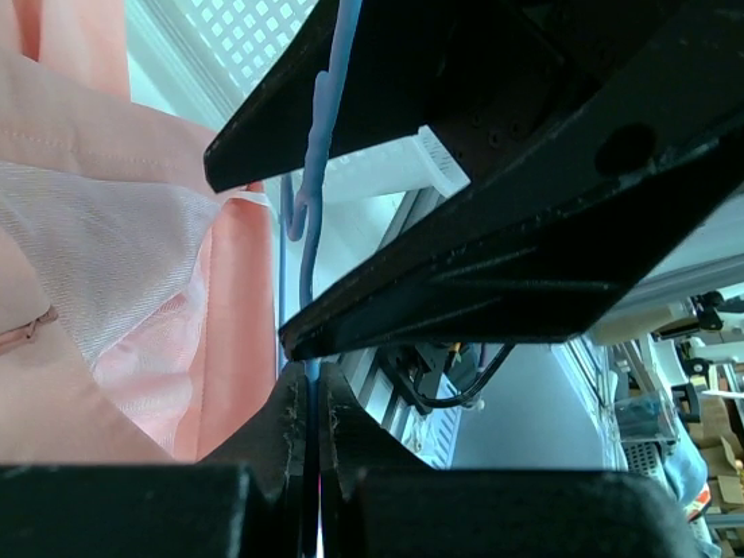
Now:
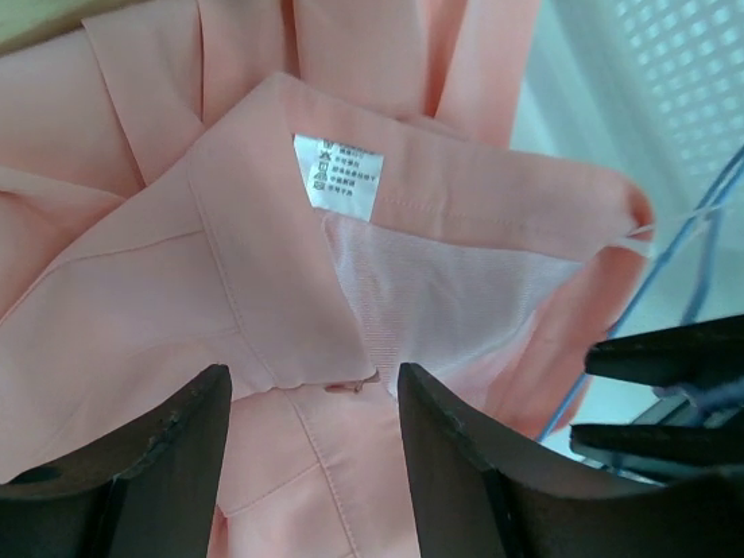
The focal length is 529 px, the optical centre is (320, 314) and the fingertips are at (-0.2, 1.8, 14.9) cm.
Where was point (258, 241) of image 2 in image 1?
out of view
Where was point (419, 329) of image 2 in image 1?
[90, 269]
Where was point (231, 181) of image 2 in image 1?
out of view
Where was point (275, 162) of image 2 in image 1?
out of view
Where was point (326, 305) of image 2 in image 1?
out of view
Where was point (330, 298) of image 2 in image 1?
out of view
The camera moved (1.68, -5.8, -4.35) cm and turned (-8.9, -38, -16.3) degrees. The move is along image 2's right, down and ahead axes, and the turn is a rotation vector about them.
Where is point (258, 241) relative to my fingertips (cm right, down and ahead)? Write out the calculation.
Same point in image 1: out of view, so can't triangulate
Depth by eye ≈ 19.6 cm
Right of the camera = (x - centre x) · depth / focal length = (258 - 320) · 19.6 / 529 = -2.3 cm
Down from the camera = (y - centre y) · depth / focal length = (241 - 314) · 19.6 / 529 = -2.7 cm
From the fingertips = (right, down, depth) - fingertips = (-2.3, -2.7, 19.6) - (-0.2, 1.8, 14.9) = (-2.1, -4.5, 4.7) cm
Would closing now pinch that exact spot? no
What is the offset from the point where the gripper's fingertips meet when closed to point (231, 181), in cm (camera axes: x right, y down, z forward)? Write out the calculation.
Same point in image 1: out of view, so can't triangulate
Depth by eye ≈ 19.3 cm
Right of the camera = (x - centre x) · depth / focal length = (231 - 320) · 19.3 / 529 = -3.2 cm
Down from the camera = (y - centre y) · depth / focal length = (181 - 314) · 19.3 / 529 = -4.9 cm
From the fingertips = (right, down, depth) - fingertips = (-3.2, -4.9, 19.3) - (-0.2, 1.8, 14.9) = (-3.0, -6.7, 4.4) cm
Would closing now pinch that exact spot? no
